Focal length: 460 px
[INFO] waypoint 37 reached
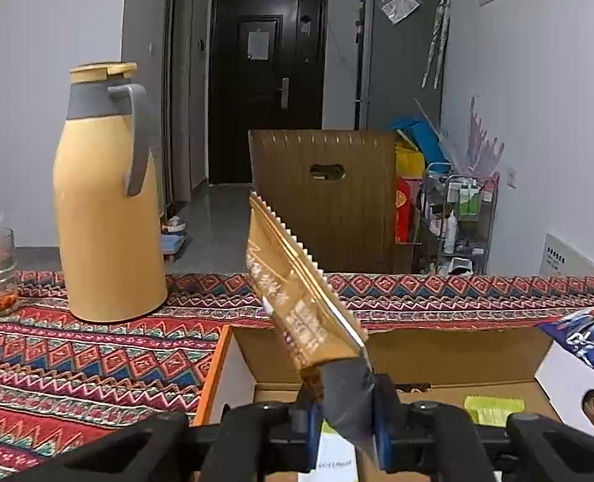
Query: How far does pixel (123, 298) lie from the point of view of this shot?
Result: 21.1 in
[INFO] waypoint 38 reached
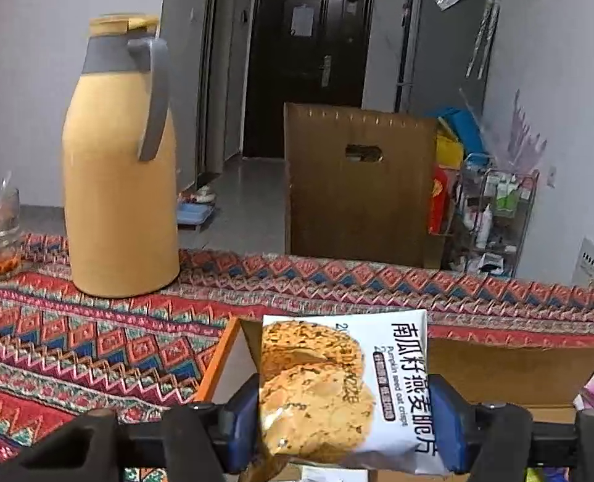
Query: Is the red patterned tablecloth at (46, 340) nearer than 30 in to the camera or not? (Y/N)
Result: Y
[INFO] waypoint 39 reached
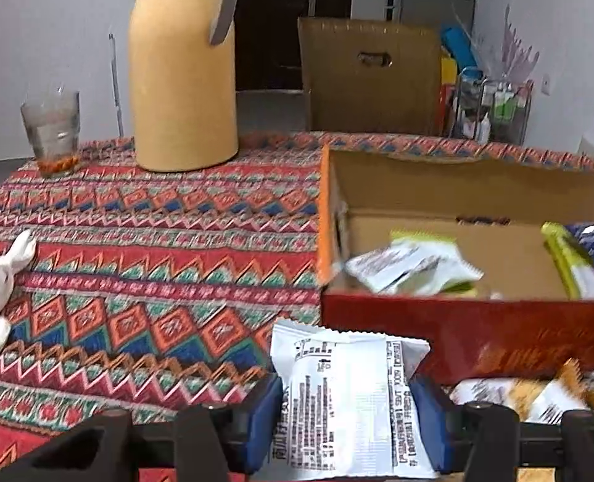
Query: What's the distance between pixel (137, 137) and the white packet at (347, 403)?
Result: 20.3 in
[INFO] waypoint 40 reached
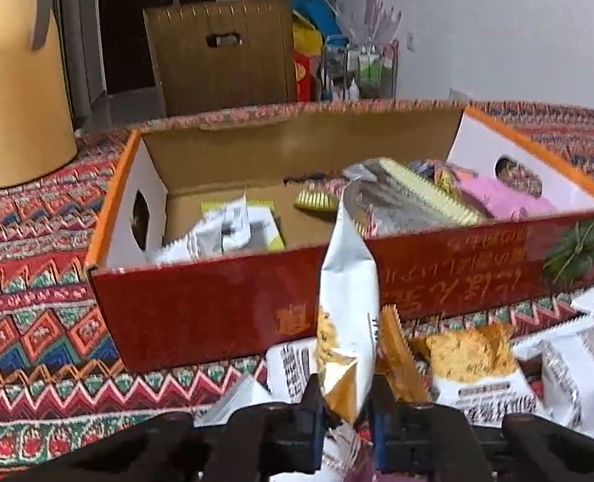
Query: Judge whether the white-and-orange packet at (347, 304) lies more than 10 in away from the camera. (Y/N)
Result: N
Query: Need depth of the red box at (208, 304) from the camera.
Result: 8.7 in
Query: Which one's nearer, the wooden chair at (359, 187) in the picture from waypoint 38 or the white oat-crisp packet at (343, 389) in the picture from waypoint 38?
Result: the white oat-crisp packet
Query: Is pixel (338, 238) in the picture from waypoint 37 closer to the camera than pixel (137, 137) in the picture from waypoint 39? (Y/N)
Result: N
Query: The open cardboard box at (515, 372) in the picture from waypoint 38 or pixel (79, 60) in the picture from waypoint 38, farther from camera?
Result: pixel (79, 60) in the picture from waypoint 38
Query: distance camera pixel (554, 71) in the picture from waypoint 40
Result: 40.8 in
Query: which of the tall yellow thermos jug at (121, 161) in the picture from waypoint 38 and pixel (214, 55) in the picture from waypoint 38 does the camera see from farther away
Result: pixel (214, 55) in the picture from waypoint 38
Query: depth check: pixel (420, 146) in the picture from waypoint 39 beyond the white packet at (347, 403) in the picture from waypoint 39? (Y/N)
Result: Y
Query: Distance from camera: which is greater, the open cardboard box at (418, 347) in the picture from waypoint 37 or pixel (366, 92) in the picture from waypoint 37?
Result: pixel (366, 92) in the picture from waypoint 37
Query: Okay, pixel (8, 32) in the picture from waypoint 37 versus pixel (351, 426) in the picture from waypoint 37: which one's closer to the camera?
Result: pixel (351, 426) in the picture from waypoint 37
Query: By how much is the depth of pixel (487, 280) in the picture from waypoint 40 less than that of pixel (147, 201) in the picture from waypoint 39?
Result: 8.9 in
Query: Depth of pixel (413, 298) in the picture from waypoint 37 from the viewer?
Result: 23.9 in
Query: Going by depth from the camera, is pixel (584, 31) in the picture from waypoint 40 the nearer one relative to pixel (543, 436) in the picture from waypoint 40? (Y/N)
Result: N
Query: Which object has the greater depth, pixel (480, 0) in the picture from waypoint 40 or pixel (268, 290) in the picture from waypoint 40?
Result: pixel (480, 0) in the picture from waypoint 40
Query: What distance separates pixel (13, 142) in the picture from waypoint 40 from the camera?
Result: 18.5 in
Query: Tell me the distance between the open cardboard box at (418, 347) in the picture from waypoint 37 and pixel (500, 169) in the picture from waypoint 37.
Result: 70.9 in
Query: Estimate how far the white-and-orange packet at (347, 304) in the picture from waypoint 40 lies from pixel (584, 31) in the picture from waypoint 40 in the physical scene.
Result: 45.8 in
